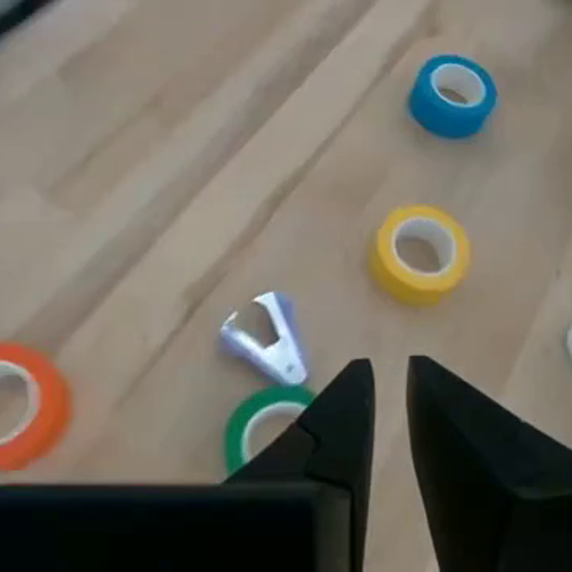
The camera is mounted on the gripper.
The fingertips would come level with the small silver staple remover at (280, 356) after a forward move of 165mm.
The side offset from the fingertips to the small silver staple remover at (280, 356) works out to 45mm to the left.
